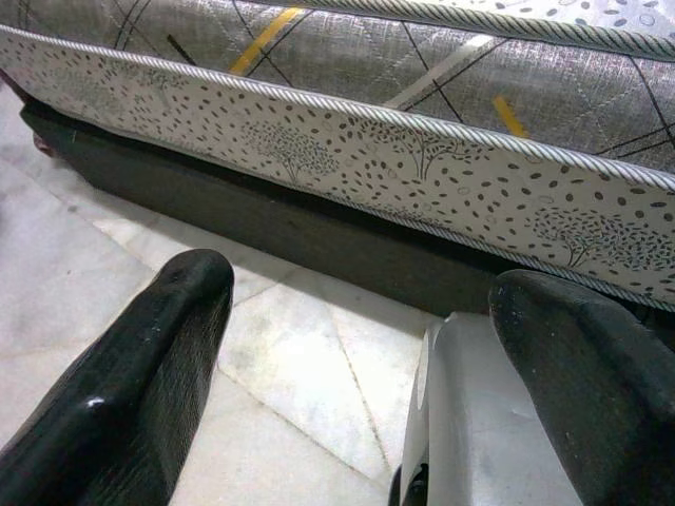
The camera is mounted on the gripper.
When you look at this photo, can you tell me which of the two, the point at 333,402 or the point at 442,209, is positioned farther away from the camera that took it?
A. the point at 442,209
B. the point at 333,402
B
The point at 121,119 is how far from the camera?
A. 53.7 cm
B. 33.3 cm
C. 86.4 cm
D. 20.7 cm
A
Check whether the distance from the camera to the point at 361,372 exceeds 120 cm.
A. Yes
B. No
B
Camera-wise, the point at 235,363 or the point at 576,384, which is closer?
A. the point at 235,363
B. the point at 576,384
B
